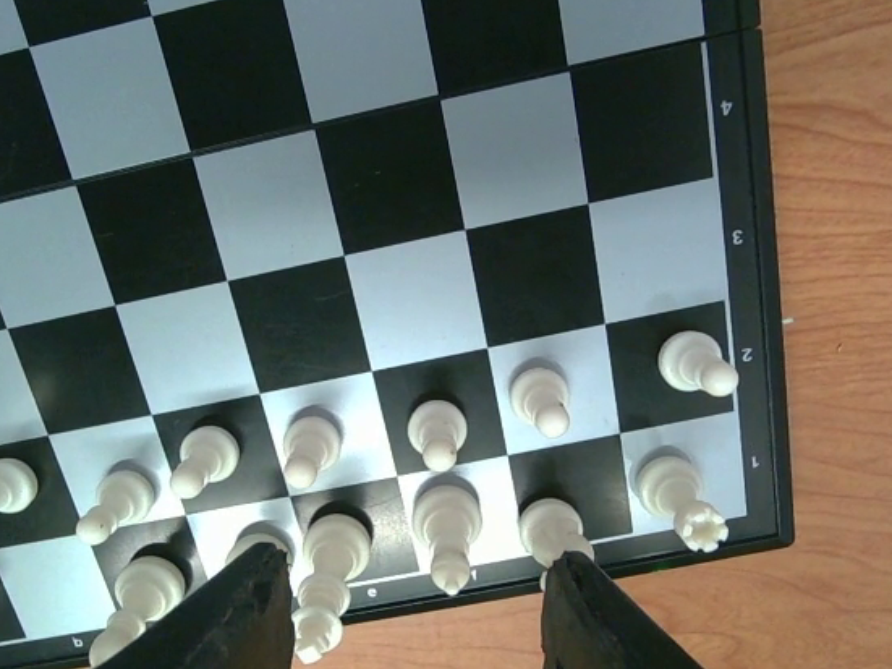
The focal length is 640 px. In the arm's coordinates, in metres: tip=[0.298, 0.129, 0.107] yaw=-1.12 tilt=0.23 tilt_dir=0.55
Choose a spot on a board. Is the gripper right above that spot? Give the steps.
Board: at (240, 203)
Spot straight below the gripper: (434, 414)
Gap right in the picture: about -0.048 m
Gap up in the picture: about 0.054 m
Picture right, in the arm's axes = (cos(yaw), sin(yaw)) = (cos(-1.12), sin(-1.12)) = (0.436, -0.900)
Picture up, in the arm's axes = (-sin(yaw), cos(yaw)) = (0.900, 0.436)
Move = gap right * picture right + gap up * picture up = -0.048 * (0.436, -0.900) + 0.054 * (0.900, 0.436) = (0.028, 0.067) m
Target = tip + move = (0.298, 0.129) + (0.028, 0.067) = (0.326, 0.196) m
Distance to move = sqrt(0.028^2 + 0.067^2) = 0.073 m
Lined up (within 0.02 m)? 0.073 >= 0.02, so no
